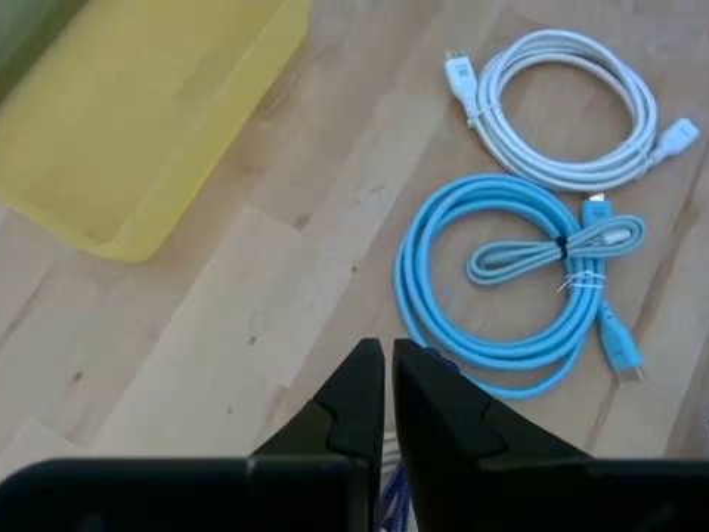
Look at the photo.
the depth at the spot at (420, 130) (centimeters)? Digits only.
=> 35.4
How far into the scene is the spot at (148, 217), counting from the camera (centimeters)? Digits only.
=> 28.1
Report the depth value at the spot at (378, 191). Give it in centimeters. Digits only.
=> 34.0
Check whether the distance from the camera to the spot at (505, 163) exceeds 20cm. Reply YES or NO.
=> YES
